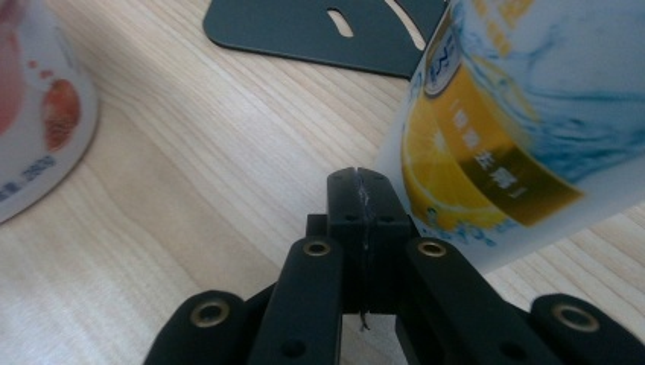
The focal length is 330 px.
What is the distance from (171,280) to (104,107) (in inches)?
2.96

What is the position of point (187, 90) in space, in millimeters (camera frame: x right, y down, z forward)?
(-56, -38, 137)

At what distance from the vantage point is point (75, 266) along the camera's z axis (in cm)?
9.7

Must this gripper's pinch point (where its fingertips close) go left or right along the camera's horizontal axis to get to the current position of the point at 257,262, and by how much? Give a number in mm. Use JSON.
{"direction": "left", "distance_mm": 29}

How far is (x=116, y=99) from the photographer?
0.424 ft

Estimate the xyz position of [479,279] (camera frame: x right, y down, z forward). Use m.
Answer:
(0.029, 0.018, 0.061)

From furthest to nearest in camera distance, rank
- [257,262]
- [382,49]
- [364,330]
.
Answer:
1. [382,49]
2. [257,262]
3. [364,330]

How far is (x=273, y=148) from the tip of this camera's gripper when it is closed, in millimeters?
38

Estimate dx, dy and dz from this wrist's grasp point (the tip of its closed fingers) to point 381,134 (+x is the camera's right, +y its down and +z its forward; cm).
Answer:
(1.6, -2.7, 2.9)

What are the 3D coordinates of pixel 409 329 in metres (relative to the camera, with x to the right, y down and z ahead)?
(0.019, 0.032, 0.072)

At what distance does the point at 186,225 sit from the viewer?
0.108 metres

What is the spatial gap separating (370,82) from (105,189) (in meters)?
0.117

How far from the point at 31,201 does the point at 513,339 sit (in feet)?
0.433

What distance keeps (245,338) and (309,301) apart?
13mm

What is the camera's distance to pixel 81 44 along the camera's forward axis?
0.141 meters

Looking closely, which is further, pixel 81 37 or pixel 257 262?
pixel 81 37

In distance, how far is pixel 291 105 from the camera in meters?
0.141

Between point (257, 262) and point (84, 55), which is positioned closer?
point (257, 262)

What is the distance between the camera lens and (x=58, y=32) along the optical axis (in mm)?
100

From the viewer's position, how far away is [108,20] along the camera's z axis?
151mm

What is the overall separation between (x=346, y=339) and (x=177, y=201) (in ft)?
0.231

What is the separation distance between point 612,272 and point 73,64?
0.205 m

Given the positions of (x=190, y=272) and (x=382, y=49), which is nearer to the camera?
(x=190, y=272)

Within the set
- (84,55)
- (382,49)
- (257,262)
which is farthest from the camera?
(382,49)

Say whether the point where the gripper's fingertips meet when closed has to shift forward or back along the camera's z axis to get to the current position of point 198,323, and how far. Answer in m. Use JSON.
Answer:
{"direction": "back", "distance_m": 0.057}

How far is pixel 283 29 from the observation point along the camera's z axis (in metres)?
0.163

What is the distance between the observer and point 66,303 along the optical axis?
0.300ft
